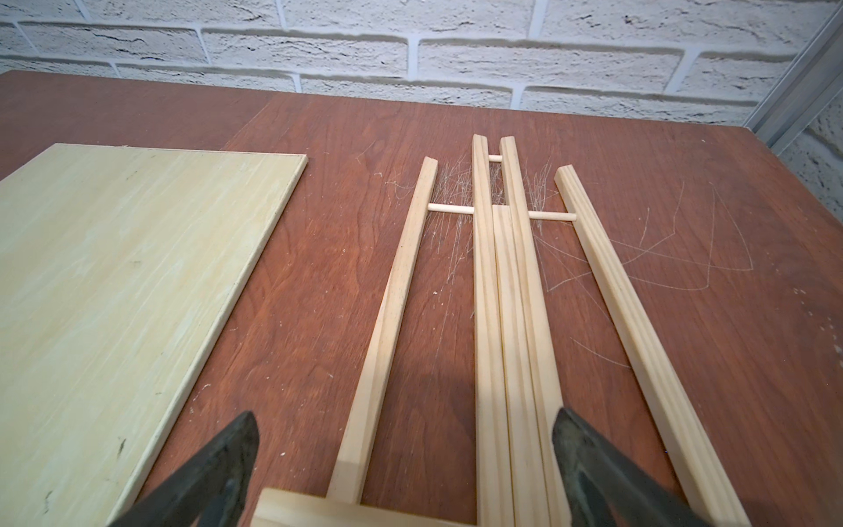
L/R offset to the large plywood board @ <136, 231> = Left by 9.1 in
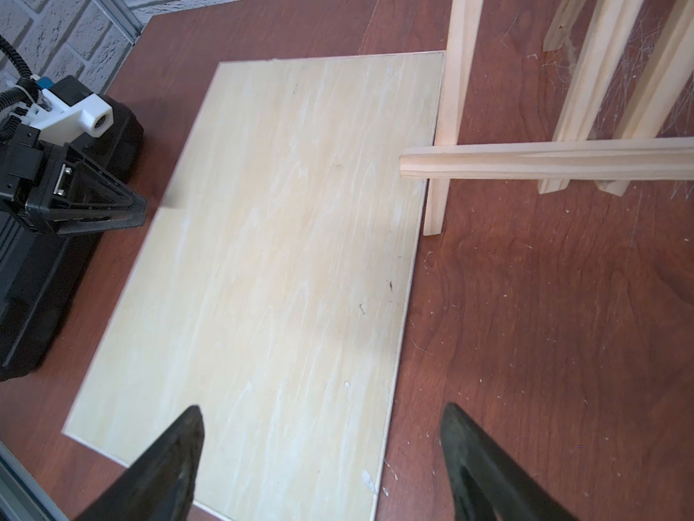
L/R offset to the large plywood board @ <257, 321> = Left by 2.7 in
